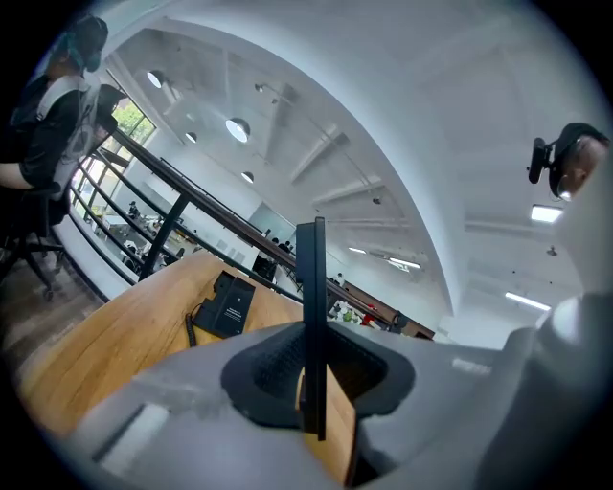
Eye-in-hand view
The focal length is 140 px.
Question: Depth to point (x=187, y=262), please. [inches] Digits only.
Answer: 17.9

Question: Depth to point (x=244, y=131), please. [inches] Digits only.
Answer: 77.1

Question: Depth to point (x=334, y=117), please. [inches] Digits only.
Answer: 38.7

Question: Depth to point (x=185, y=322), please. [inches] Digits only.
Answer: 9.5

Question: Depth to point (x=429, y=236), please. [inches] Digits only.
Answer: 57.4

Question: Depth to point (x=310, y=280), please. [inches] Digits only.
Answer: 4.0

